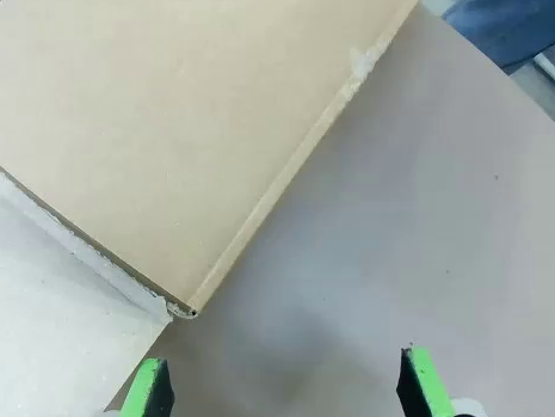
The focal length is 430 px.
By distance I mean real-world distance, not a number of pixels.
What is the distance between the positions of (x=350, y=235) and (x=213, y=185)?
0.143m

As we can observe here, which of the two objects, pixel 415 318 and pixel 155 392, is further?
pixel 415 318

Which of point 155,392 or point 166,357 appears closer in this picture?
point 155,392

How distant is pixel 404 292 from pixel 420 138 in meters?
0.109

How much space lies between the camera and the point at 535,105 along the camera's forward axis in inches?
12.73

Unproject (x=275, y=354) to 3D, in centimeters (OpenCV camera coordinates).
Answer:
(-0.1, 8.6, 24.6)

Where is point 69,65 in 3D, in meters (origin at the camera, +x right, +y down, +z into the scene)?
(-0.067, -0.048, 0.125)

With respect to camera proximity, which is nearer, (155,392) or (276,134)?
(155,392)

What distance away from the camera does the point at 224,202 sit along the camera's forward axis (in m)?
0.147

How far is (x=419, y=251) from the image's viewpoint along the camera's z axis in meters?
0.274

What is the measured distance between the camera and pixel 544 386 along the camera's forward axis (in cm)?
26.9

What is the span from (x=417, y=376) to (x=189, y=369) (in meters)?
0.159

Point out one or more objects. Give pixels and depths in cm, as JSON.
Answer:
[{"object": "box", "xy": [180, 110], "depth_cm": 14.1}]

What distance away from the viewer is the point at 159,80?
0.138 m

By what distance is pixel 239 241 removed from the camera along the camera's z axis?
150mm

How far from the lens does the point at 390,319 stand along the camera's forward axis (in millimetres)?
261

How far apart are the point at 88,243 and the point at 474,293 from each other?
24.7 centimetres

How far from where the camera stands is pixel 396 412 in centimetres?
24.8
